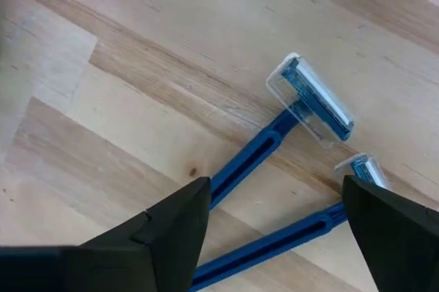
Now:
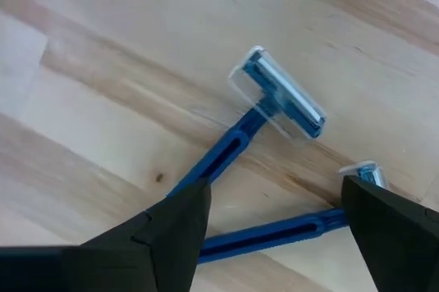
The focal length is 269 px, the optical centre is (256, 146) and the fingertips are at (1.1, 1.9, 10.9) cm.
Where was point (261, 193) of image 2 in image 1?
[289, 191]
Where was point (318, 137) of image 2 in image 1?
[347, 140]
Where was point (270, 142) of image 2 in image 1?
[300, 142]
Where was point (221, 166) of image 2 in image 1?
[253, 164]
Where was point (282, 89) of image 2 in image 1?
[316, 94]
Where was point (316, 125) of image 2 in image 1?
[345, 129]
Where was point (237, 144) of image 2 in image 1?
[270, 144]
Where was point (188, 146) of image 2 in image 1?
[222, 143]
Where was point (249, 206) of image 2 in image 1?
[276, 202]
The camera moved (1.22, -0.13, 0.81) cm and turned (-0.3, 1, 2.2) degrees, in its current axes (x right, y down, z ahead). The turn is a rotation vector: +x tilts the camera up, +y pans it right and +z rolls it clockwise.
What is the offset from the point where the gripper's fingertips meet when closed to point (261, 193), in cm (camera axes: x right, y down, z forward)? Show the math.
In image 1: (289, 191)
Lens distortion: small
With the camera's turn undone = (289, 191) rotated by (0.3, -1, -2.2) degrees = (286, 188)
Parallax in x = 286 − 261 = 25 px
Pixels from centre = 286 − 256 = 30 px
Depth = (focal length × move right − pixels from centre × move ahead) ÷ parallax = (269 × 1.22 − 30 × 0.81) ÷ 25 = (328.18 − 24.3) ÷ 25 = 303.88 ÷ 25 = 12.2 cm
Right of the camera = (x − centre x) × depth ÷ focal length = (261 − 256) × 12.2 ÷ 269 = 0.2 cm
Down from the camera = (y − centre y) × depth ÷ focal length = (193 − 146) × 12.2 ÷ 269 = 2.1 cm
Offset = (right, down, depth) − fingertips = (0.2, 2.1, 12.2) − (1.1, 1.9, 10.9) = (-0.9, 0.2, 1.3) cm
Is that point where the fingertips would close? maybe
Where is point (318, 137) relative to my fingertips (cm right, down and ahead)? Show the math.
In image 1: (347, 140)
Lens distortion: small
With the camera's turn undone = (347, 140) rotated by (0.3, -1, -2.2) degrees = (341, 135)
Parallax in x = 341 − 318 = 23 px
Pixels from centre = 341 − 256 = 85 px
Depth = (focal length × move right − pixels from centre × move ahead) ÷ parallax = (269 × 1.22 − 85 × 0.81) ÷ 23 = (328.18 − 68.85) ÷ 23 = 259.33 ÷ 23 = 11.3 cm
Right of the camera = (x − centre x) × depth ÷ focal length = (318 − 256) × 11.3 ÷ 269 = 2.6 cm
Down from the camera = (y − centre y) × depth ÷ focal length = (137 − 146) × 11.3 ÷ 269 = -0.4 cm
Offset = (right, down, depth) − fingertips = (2.6, -0.4, 11.3) − (1.1, 1.9, 10.9) = (1.5, -2.3, 0.4) cm
Is that point where the fingertips would close? no
